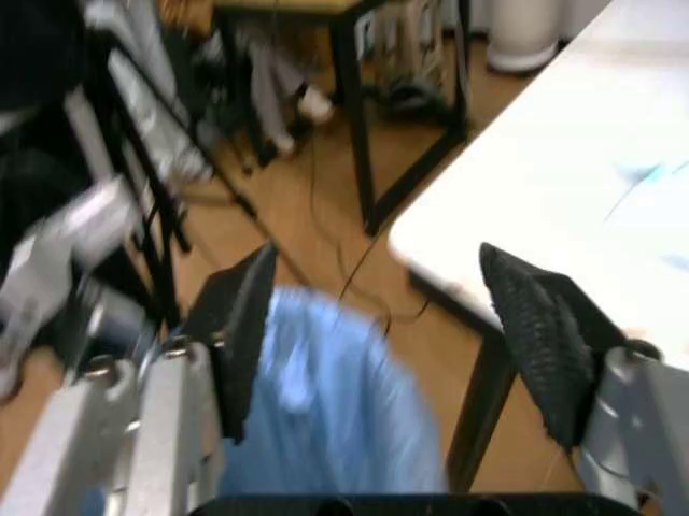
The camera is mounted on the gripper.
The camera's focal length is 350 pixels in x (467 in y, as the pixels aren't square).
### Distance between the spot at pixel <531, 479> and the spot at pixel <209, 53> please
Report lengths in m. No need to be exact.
2.11 metres

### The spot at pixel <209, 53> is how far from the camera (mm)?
1975 millimetres

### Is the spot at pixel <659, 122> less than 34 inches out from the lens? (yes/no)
yes

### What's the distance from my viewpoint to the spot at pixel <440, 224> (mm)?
332 millimetres

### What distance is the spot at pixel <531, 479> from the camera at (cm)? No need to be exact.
88 centimetres

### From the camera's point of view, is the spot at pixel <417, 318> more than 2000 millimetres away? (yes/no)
no

